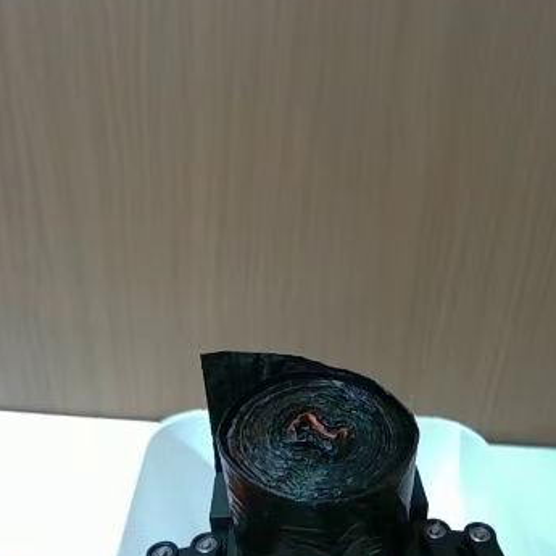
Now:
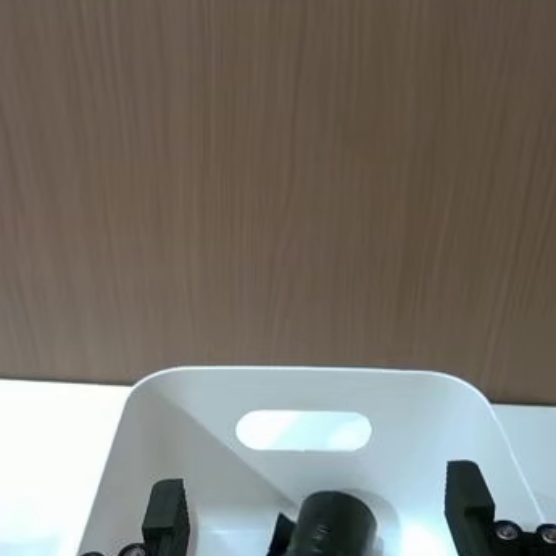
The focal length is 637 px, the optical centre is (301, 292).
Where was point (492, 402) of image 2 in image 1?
[492, 443]
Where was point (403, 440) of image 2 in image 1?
hidden
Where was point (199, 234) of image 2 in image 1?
[215, 277]
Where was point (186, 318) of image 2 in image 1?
[199, 356]
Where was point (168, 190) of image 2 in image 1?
[187, 235]
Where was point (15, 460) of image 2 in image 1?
[31, 493]
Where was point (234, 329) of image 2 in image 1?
hidden
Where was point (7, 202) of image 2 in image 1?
[31, 242]
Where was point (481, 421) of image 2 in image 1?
[488, 468]
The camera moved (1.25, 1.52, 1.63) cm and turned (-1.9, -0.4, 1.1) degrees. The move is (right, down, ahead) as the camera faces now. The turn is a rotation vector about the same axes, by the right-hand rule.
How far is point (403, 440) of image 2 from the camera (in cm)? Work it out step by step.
In image 1: hidden, so can't triangulate
Estimated depth ≈ 37.6 cm
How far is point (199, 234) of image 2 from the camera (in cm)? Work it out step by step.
In image 1: (215, 277)
Lens distortion: small
With the camera's turn undone = (215, 277) rotated by (1.9, 0.4, -1.1) degrees = (219, 257)
Parallax in y = 257 − 234 = 23 px
Pixels from centre = 257 − 292 = -35 px
Depth = (focal length × move down − pixels from centre × move ahead) ÷ parallax = (637 × 1.52 − (-35) × 1.63) ÷ 23 = (968.24 − (-57.05)) ÷ 23 = 1025.29 ÷ 23 = 44.6 cm
